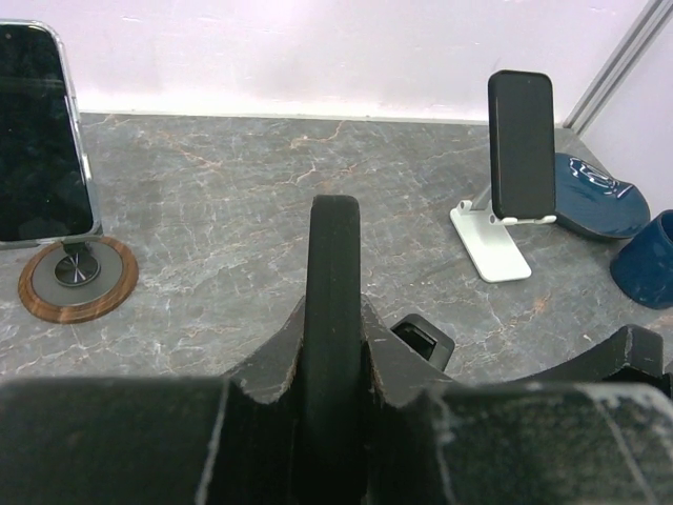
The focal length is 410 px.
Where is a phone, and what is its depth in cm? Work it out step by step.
Position in the image: (519, 95)
Opposite edges: (519, 72), (524, 218)
Apparent span = sqrt((524 - 519)**2 + (218 - 72)**2) = 146 px
True span ~ 14.7 cm
Depth = focal length * true span / apparent span = 410 * 14.7 / 146 = 41.3 cm
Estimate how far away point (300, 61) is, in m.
0.558
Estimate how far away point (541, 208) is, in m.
0.427
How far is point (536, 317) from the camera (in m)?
0.442
